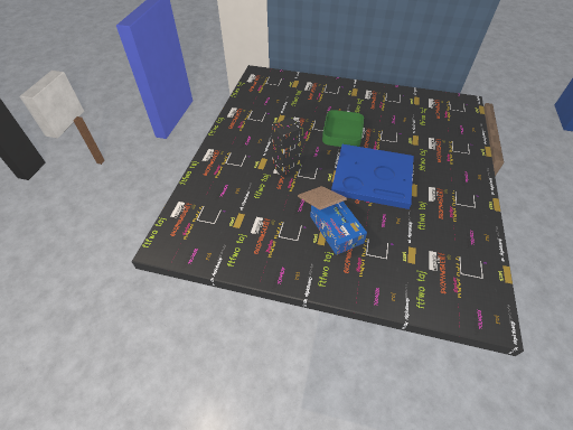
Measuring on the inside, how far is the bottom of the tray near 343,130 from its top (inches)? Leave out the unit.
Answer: 0.9
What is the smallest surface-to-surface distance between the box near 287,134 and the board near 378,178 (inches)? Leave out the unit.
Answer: 3.1
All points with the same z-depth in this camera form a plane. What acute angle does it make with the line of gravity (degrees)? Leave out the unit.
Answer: 52
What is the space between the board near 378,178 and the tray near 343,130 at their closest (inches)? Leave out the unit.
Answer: 0.4
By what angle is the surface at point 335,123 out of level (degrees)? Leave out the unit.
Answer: 2
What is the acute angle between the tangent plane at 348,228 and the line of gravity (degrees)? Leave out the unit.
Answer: 90
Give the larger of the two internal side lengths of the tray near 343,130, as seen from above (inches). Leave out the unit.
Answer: 4.2
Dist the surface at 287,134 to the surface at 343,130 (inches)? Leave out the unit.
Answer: 9.5
